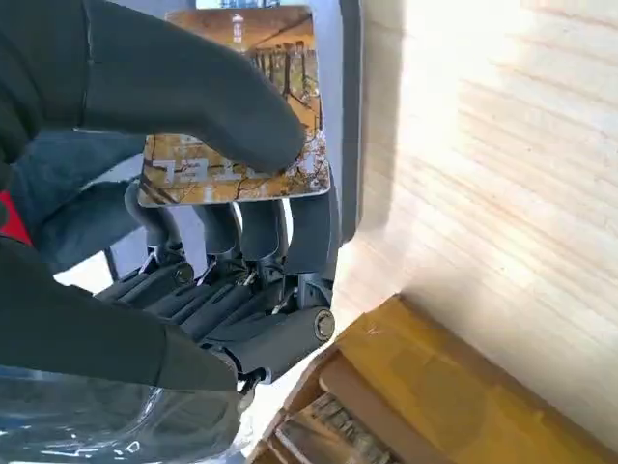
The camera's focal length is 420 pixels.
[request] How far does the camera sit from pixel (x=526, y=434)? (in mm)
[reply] That's 186 millimeters.
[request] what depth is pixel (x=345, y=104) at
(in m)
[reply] I'd estimate 0.18 meters.
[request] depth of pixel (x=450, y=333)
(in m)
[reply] Depth: 0.22 meters.
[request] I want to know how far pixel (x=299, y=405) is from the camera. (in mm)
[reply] Close to 208 millimeters.
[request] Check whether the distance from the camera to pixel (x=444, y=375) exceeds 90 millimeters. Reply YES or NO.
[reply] YES
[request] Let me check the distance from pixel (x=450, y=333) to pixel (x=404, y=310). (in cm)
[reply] I get 3 centimeters.
